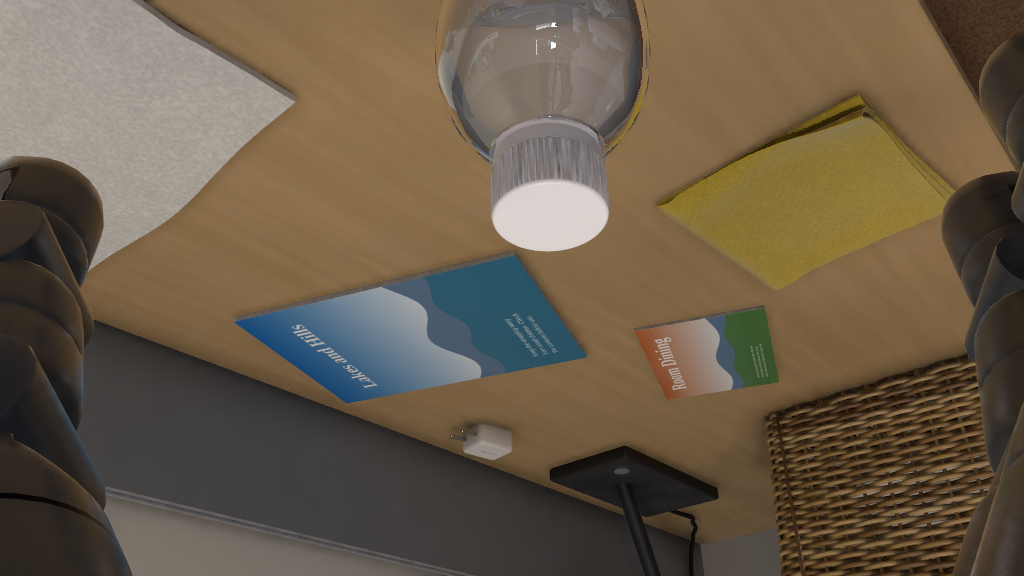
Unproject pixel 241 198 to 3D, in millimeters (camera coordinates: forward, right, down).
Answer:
(531, -174, -58)

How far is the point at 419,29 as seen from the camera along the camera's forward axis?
16.45 inches

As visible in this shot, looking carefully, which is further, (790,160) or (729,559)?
(729,559)

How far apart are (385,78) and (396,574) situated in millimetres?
560

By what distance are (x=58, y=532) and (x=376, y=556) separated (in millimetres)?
772

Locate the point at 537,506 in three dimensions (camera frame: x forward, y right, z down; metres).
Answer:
(0.996, 0.031, 0.263)

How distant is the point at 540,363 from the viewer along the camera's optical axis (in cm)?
72.3

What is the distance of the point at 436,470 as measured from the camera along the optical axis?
35.01 inches

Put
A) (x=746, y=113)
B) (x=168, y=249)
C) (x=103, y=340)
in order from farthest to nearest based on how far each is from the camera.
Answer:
(x=103, y=340) > (x=168, y=249) > (x=746, y=113)

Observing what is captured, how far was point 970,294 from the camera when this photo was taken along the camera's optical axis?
119 millimetres

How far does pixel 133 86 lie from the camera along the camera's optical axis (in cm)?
44.3

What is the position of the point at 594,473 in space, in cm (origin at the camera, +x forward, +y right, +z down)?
(93.1, 9.3, 20.9)

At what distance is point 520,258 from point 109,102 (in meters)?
0.278

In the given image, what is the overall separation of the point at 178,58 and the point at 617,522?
34.21 inches

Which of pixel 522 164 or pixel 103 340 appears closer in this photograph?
pixel 522 164

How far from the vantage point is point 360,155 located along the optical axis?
1.632 feet

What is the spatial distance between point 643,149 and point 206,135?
0.840 feet

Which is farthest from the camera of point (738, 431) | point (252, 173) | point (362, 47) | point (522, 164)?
point (738, 431)

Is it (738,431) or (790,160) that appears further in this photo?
(738,431)

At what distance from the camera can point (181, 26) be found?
0.414 meters

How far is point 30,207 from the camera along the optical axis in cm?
11.1

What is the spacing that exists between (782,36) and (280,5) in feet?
0.832

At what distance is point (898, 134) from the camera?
48.9 cm
